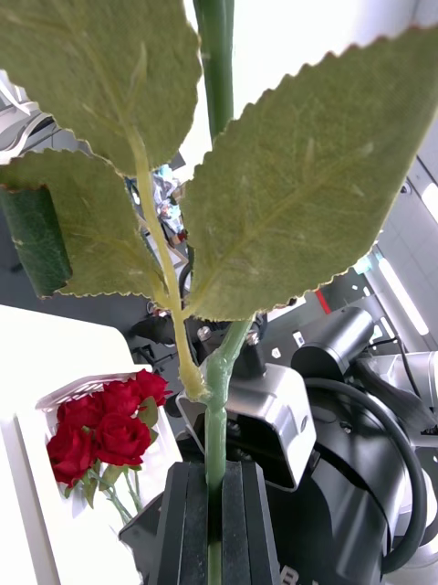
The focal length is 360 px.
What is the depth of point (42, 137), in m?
1.984
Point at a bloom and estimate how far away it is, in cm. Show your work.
Location: (70, 452)
Edge pixels: (49, 440), (89, 468)
Size in the image = √((89 − 49)² + (468 − 440)²) = 49 px
Real size ≈ 7.2 cm
Distance = focal length × real size / size in the image = 360 × 7.2 / 49 = 52.9 cm
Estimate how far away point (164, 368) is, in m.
3.059
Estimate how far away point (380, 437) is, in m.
0.188
